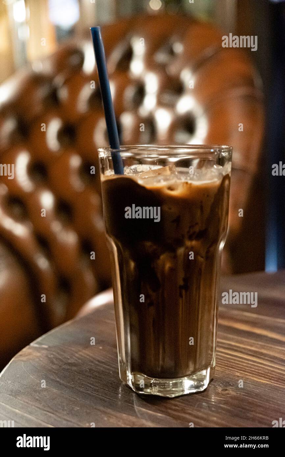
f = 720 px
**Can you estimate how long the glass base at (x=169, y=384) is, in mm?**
approx. 55mm

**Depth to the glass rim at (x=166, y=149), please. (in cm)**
approx. 45.9cm

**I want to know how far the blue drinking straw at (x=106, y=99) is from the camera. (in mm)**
approx. 468mm

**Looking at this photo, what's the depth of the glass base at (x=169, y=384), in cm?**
approx. 45.7cm

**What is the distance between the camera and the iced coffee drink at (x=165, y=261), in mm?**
approx. 454mm

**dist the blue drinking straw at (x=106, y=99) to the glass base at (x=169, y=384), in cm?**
approx. 18.7cm

